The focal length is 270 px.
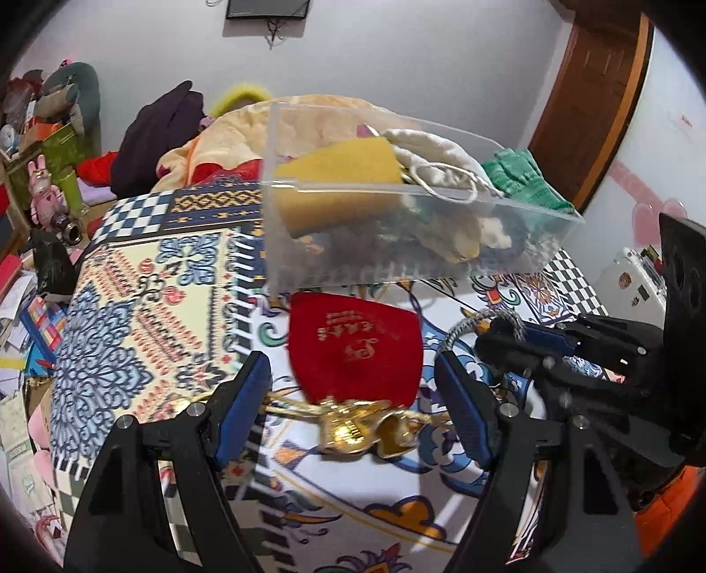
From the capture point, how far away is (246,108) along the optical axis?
2.056 feet

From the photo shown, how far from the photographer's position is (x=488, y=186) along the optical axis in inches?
5.42

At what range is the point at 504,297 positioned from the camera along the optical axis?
0.19 meters

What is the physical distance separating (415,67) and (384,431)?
5.857ft

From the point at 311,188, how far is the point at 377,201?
0.03 m

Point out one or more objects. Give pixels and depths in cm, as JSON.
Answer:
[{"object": "patterned cloth", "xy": [146, 318], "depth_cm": 13.0}, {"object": "red pouch", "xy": [353, 348], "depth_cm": 13.6}]

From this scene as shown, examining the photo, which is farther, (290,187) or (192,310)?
(192,310)

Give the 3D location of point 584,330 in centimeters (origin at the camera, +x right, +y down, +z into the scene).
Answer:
(15.4, 3.0, 13.0)

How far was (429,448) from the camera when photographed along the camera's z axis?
114mm

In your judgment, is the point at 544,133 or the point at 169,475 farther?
the point at 544,133

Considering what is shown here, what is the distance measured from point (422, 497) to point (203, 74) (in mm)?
1652

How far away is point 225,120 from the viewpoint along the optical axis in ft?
1.97

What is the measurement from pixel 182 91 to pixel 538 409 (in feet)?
3.55

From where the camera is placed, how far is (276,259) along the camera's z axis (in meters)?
0.13

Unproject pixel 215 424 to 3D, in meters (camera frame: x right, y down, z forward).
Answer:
(-0.041, 0.041, 0.064)

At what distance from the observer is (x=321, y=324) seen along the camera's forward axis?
14.3cm

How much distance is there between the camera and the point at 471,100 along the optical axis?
1.44 metres

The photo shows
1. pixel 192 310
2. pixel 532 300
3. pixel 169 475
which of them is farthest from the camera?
pixel 532 300
